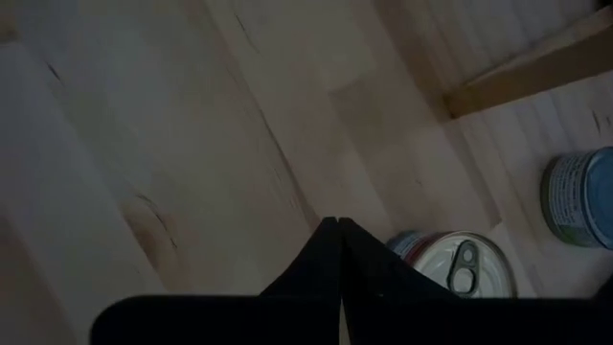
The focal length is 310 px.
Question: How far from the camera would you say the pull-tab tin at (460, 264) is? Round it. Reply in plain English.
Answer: It's about 7 inches away.

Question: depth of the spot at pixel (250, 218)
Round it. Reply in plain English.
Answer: It's roughly 7 inches from the lens.

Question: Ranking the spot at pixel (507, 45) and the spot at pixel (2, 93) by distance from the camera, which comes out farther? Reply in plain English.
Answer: The farther one is the spot at pixel (507, 45).

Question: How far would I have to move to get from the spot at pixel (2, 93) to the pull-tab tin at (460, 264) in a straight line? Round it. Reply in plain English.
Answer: Roughly 10 inches.

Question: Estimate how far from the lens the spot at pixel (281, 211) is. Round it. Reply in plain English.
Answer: About 7 inches.

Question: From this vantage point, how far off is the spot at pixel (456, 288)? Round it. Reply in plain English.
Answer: 7 inches.

